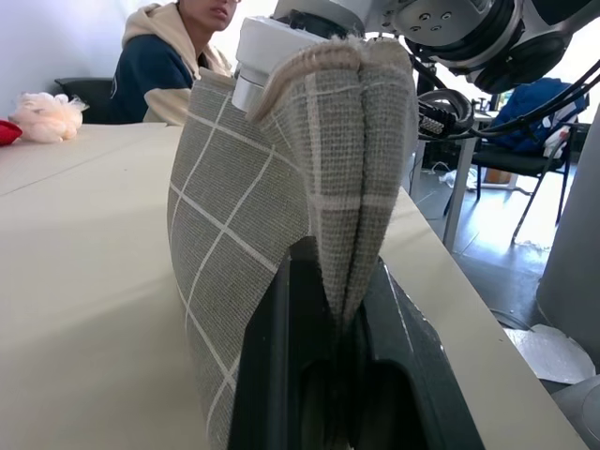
**Question:** depth check: pixel x=364, y=252 beyond the person seen at x=173, y=61? (Y/N)
**Answer:** N

**Question:** Is pixel x=369, y=72 more remote from the camera than pixel x=241, y=171? (Y/N)
**Answer:** N

**Question:** Could you estimate how far pixel x=375, y=69 is from the camera? Give it in cm.
**Answer:** 6.6 centimeters

